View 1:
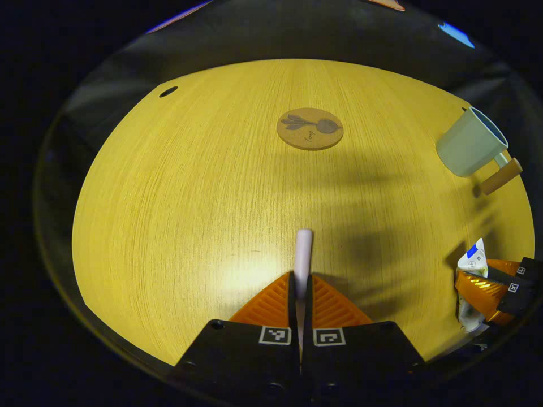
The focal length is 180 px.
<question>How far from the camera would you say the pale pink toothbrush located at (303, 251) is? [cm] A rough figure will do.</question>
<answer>14 cm.</answer>
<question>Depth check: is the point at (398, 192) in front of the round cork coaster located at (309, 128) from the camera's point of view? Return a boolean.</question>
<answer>True</answer>
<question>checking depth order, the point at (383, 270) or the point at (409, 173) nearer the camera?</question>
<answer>The point at (383, 270).</answer>
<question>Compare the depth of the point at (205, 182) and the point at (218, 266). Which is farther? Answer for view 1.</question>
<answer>The point at (205, 182).</answer>
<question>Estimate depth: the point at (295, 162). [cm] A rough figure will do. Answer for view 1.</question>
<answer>19 cm.</answer>
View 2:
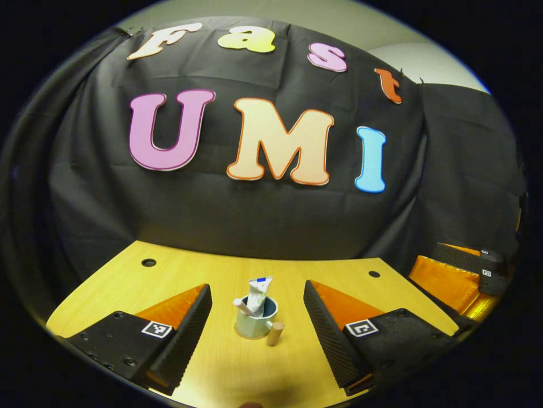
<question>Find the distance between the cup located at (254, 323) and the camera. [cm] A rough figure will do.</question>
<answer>26 cm.</answer>
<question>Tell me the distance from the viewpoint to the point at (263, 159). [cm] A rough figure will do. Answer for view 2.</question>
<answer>54 cm.</answer>
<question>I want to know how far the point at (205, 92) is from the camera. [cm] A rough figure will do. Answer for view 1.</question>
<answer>27 cm.</answer>
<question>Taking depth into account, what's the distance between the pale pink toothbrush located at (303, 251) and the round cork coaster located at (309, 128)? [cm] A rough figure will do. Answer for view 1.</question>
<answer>16 cm.</answer>
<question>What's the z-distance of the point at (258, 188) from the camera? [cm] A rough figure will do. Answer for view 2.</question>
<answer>57 cm.</answer>
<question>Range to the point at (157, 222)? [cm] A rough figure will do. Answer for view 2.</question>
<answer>53 cm.</answer>
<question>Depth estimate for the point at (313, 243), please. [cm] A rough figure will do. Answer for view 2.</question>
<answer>70 cm.</answer>
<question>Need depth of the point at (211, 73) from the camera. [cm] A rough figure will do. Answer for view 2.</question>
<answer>41 cm.</answer>
